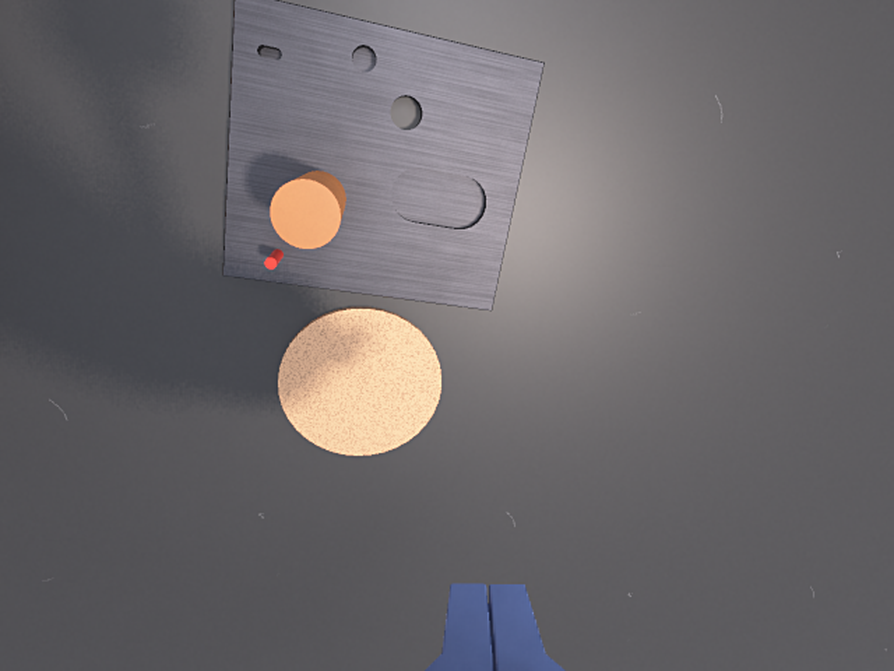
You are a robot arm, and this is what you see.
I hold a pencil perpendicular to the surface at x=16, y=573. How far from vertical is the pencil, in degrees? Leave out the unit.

0

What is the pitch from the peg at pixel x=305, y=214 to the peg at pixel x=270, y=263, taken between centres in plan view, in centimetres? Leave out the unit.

3

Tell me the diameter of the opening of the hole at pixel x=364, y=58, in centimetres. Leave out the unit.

1

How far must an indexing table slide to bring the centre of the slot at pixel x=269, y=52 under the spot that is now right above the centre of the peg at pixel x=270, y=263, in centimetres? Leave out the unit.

9

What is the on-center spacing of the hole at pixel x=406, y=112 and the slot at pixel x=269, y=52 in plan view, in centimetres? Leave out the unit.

6

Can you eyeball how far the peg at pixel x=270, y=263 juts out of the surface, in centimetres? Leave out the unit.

2

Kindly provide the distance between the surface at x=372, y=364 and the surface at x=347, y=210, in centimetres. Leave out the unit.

8

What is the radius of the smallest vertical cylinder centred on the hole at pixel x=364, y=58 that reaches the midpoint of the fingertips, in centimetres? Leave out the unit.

15

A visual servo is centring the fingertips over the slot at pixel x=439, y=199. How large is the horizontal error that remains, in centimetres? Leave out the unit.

9

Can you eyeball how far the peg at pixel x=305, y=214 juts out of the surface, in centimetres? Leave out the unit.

6

